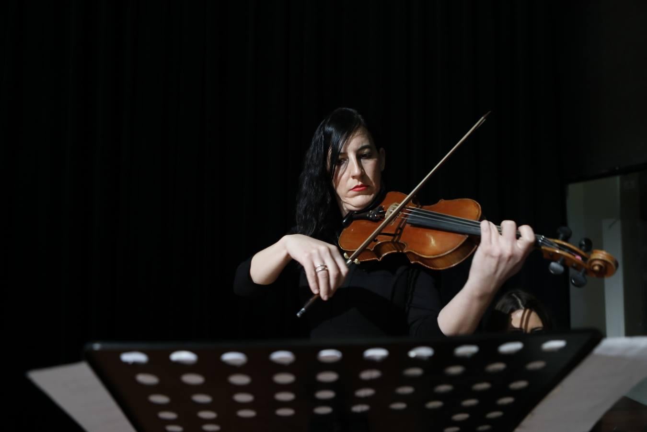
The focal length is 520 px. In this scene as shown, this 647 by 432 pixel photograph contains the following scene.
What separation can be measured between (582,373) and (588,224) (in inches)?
73.1

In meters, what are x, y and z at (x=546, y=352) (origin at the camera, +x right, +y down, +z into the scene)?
(0.24, 0.14, 0.54)

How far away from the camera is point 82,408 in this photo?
0.56m

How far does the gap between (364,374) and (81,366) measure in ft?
0.94

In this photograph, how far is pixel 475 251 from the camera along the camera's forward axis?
1.10 meters

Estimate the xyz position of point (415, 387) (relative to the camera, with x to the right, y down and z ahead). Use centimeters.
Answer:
(10, 19, 57)

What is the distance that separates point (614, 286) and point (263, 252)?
167 cm

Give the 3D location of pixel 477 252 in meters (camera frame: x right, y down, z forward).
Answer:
(0.27, 0.06, 0.91)

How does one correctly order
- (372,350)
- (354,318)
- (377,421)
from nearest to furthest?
(372,350), (377,421), (354,318)

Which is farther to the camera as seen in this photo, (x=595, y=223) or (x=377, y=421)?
(x=595, y=223)

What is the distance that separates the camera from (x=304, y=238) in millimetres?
919

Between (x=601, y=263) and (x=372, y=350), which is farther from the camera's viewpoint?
(x=601, y=263)

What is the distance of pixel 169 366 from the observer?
0.52 meters

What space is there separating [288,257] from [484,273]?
36 cm

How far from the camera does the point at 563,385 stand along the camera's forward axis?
0.60 metres

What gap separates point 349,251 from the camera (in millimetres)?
1122

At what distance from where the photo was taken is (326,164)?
4.14ft

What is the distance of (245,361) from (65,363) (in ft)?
4.48

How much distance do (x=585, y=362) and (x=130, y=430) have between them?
54 cm

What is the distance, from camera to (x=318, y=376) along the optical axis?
0.54 m

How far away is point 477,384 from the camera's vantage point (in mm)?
583

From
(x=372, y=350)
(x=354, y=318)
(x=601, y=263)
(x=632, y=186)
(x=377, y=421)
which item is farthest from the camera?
(x=632, y=186)
